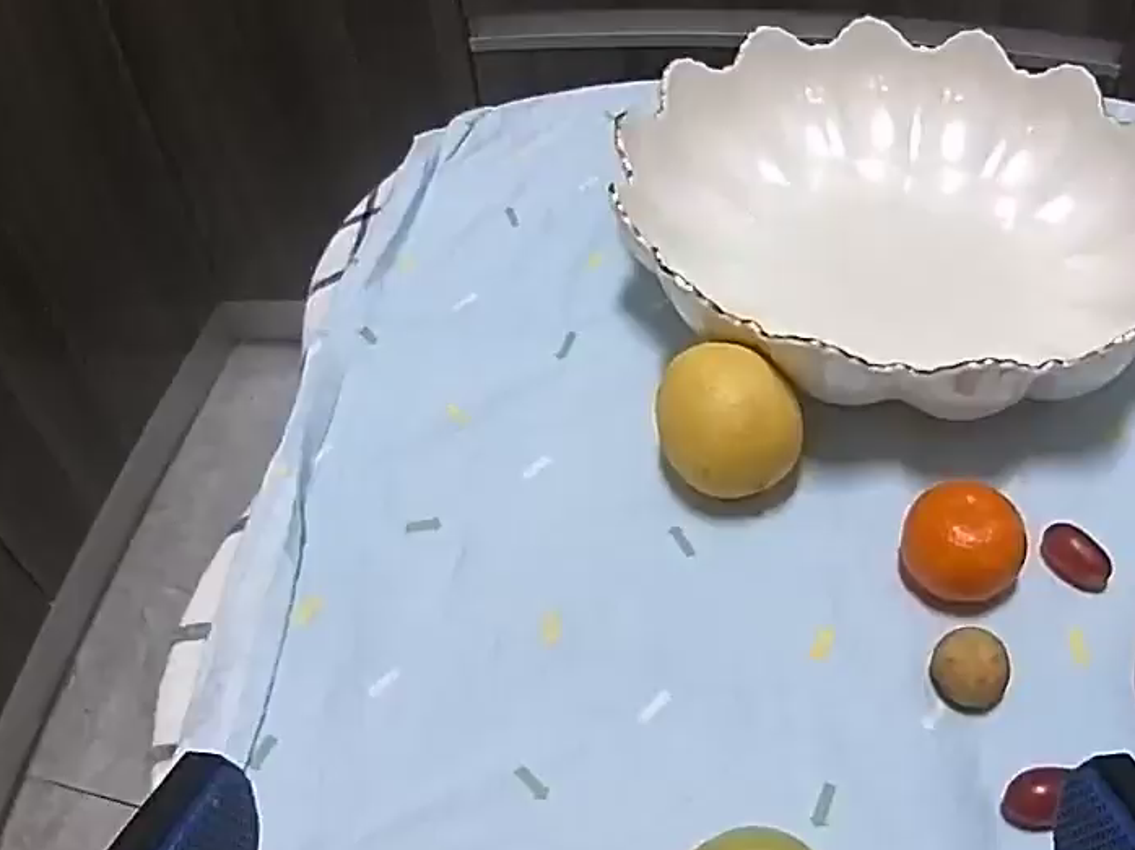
Is the yellow citrus at (729, 421) narrow enough to fit between the fingers when they open to 3 centimeters? (Y/N) Answer: N
quick one: does the blue cloth at (506, 678) move right or left to get to the white bowl at (913, 223)? Answer: Right
To put the white bowl at (913, 223) where the yellow citrus at (729, 421) is, should it go right or left in the photo? Answer: Left
The direction from the white bowl at (913, 223) to the blue cloth at (506, 678) in the image: down or up? Answer: Down
Answer down or up: on screen, which way is the white bowl at (913, 223) from the yellow citrus at (729, 421)? Answer: Up
